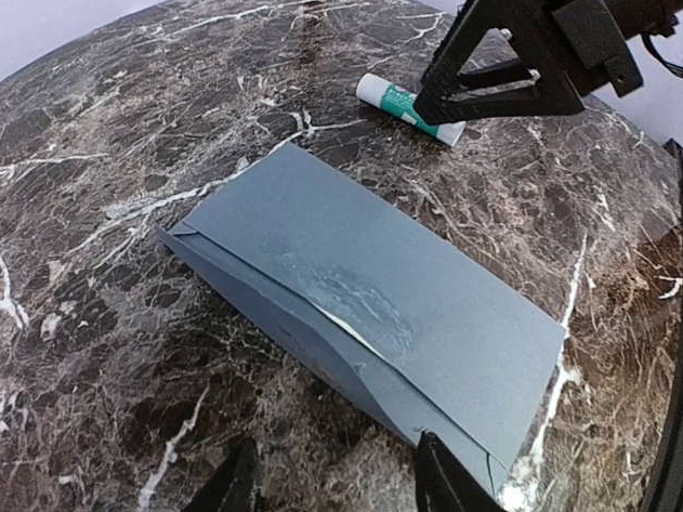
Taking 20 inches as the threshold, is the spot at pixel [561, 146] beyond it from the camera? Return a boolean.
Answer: False
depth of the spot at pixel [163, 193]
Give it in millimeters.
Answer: 212 millimeters.
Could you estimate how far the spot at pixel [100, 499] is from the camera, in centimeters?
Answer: 11.6 centimeters.
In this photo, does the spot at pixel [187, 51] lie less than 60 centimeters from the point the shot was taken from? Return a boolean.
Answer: True
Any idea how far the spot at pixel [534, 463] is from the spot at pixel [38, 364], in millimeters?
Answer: 261 millimeters.
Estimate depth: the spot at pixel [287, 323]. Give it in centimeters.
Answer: 17.4 centimeters.
